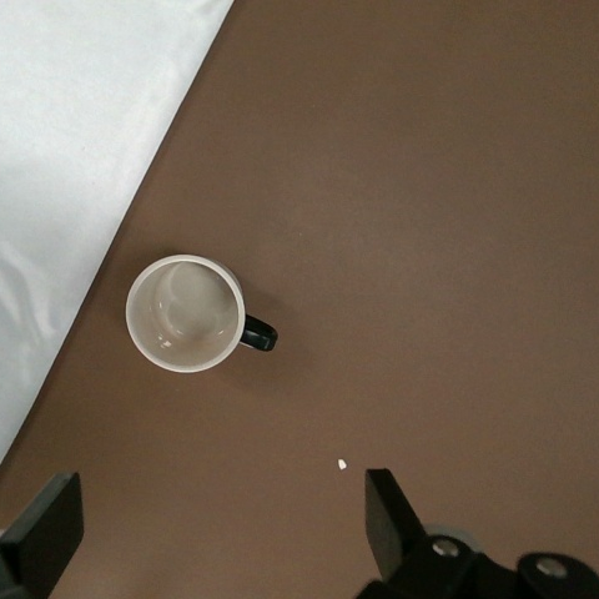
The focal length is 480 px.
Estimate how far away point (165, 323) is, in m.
0.465
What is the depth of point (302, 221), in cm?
45.9
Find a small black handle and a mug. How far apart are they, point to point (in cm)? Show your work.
Small black handle: pixel (260, 336), depth ≈ 40.8 cm
Mug: pixel (187, 321), depth ≈ 47.1 cm
Gap in the image plane ≈ 7.1 cm
Depth gap = 47.1 − 40.8 = 6.3 cm
Total distance = √(gap in the image plane² + depth gap²) = √(7.1² + 6.3²) = 9.5 cm
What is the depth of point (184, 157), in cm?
45.3
